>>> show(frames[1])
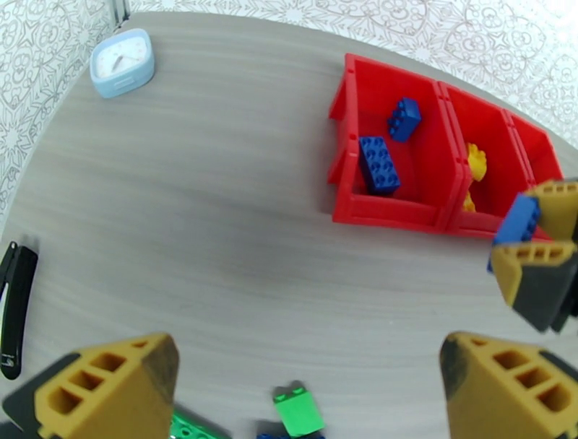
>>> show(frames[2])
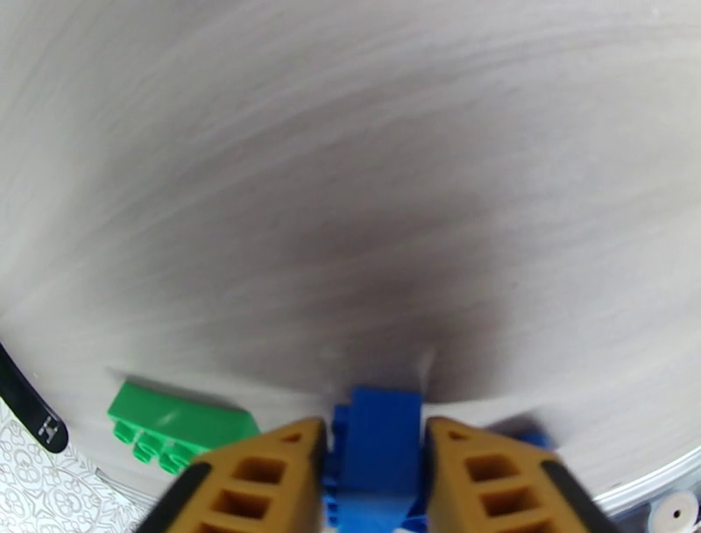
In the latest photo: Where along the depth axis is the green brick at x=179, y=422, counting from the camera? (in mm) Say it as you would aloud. one hundred eight millimetres
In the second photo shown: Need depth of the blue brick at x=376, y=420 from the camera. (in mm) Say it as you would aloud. eighty-six millimetres
